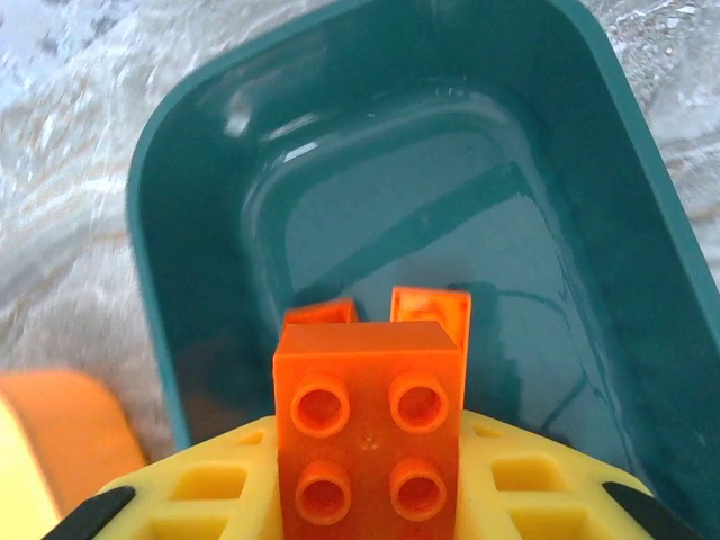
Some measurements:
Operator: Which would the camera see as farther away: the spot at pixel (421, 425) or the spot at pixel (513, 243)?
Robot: The spot at pixel (513, 243).
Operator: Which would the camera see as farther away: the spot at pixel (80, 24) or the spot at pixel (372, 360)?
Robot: The spot at pixel (80, 24).
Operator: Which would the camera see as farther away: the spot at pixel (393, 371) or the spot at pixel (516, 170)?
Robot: The spot at pixel (516, 170).
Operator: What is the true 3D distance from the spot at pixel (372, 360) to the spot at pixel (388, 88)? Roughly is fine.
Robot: 147 millimeters.
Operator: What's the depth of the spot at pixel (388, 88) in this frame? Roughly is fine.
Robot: 183 millimeters.
